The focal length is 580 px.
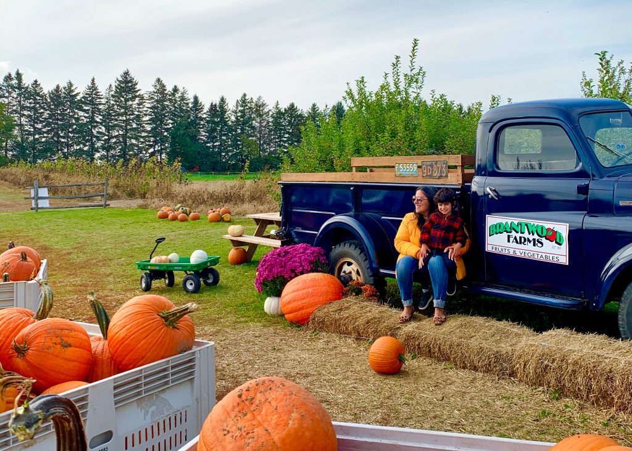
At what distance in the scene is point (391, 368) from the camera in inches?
182

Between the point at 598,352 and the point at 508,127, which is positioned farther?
the point at 508,127

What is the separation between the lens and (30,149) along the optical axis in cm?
6794

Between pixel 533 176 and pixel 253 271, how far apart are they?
210 inches

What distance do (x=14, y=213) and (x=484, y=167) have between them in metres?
20.9

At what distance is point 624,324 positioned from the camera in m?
4.36

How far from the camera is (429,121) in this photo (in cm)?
998

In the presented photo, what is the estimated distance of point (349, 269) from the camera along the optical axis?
21.2 ft

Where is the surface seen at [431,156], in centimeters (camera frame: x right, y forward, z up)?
(115, 579, 69)

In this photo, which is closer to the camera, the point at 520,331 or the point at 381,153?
the point at 520,331

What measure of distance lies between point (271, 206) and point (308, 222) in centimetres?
1162

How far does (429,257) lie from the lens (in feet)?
17.9

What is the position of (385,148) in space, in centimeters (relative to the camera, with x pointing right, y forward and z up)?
(121, 1004, 133)

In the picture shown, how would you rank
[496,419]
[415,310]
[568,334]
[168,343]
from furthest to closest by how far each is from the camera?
[415,310]
[568,334]
[496,419]
[168,343]

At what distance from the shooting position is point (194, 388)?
2994 millimetres

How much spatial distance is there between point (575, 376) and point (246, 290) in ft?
15.7

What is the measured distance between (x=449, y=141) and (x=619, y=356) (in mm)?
6151

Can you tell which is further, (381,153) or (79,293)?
(381,153)

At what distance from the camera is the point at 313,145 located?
11.1 metres

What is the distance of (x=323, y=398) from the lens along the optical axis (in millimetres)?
4188

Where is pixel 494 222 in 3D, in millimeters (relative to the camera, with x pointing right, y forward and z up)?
(1602, 5180, 28)

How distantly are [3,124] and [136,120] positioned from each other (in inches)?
571

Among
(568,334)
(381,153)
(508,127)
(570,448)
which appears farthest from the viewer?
(381,153)
